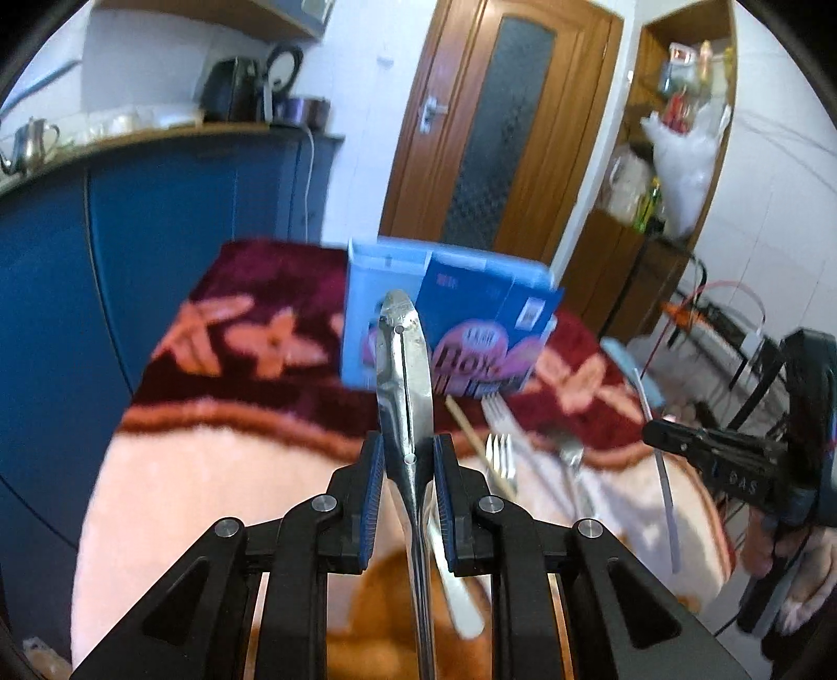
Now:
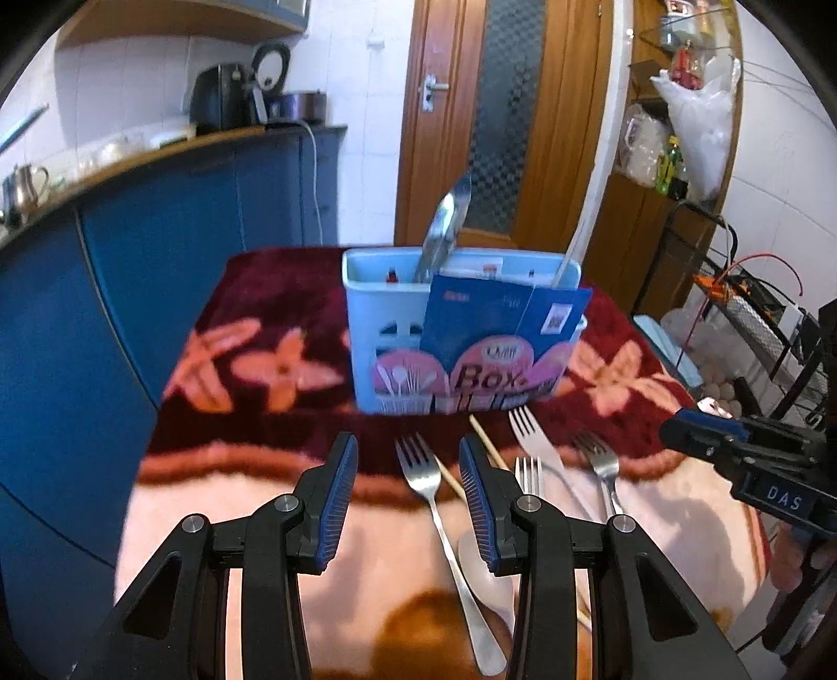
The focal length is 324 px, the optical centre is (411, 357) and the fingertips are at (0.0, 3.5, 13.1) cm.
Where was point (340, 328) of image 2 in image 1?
[329, 313]
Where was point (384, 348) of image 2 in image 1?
[377, 322]
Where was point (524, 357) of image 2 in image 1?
[499, 344]
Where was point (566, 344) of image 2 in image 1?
[536, 342]
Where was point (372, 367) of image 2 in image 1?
[363, 340]
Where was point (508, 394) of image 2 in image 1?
[481, 381]
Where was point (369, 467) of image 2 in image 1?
[350, 431]
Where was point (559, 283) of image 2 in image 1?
[536, 283]
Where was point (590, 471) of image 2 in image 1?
[556, 455]
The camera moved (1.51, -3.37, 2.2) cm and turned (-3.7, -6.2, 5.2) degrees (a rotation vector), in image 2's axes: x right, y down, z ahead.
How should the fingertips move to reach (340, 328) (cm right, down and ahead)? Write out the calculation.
Same point in image 1: (329, 313)
Lens distortion: small
Corrected for the turn = (329, 313) rotated by (3.7, 6.2, -5.2) degrees = (360, 299)
Shift in y = 299 - 328 = -29 px
Pixels from centre = 299 - 357 = -58 px
Depth = (focal length * move down - pixels from centre * move ahead) / shift = (324 * (-3.37) - (-58) * 2.2) / (-29) = (-1091.88 - (-127.6)) / (-29) = -964.28 / (-29) = 33.3 cm
Right of the camera ≈ -7.4 cm
Down from the camera ≈ -3.1 cm
From the fingertips = (right, down, depth) - fingertips = (-7.4, -3.1, 33.3) - (0.0, 3.5, 13.1) = (-7.4, -6.6, 20.2) cm
Is that point where the fingertips would close? no
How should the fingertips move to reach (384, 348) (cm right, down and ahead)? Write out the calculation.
Same point in image 1: (377, 322)
Lens distortion: small
Corrected for the turn = (377, 322) rotated by (3.7, 6.2, -5.2) degrees = (408, 303)
Shift in y = 303 - 348 = -45 px
Pixels from centre = 303 - 357 = -54 px
Depth = (focal length * move down - pixels from centre * move ahead) / shift = (324 * (-3.37) - (-54) * 2.2) / (-45) = (-1091.88 - (-118.8)) / (-45) = -973.08 / (-45) = 21.6 cm
Right of the camera = (x - centre x) * depth / focal length = (384 - 411) * 21.6 / 324 = -1.8 cm
Down from the camera = (y - centre y) * depth / focal length = (348 - 357) * 21.6 / 324 = -0.6 cm
From the fingertips = (right, down, depth) - fingertips = (-1.8, -0.6, 21.6) - (0.0, 3.5, 13.1) = (-1.8, -4.1, 8.5) cm
Is that point where the fingertips would close? no
